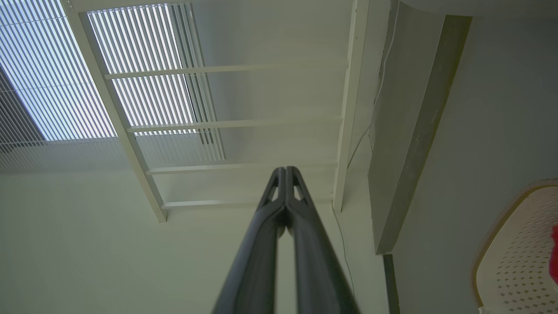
What distance separates the spot at pixel (415,142) from the camera? Report lengths in mm.

Close to 686 mm.

The spot at pixel (426,169) or the spot at pixel (169,219): which one is nearer the camera?

The spot at pixel (426,169).

Guess how far the spot at pixel (517,119) is from the lens. Report lengths in mm.

I'd estimate 420 mm.

Please report the distance between the lens and the spot at pixel (210,265). Report lengths in mm.

Its depth is about 1003 mm.

distance camera the spot at pixel (56,271)
Report lengths in mm.

About 1006 mm.

Please report the distance between the lens and the spot at pixel (427,259). Report lengths in mm.

The depth is 736 mm.

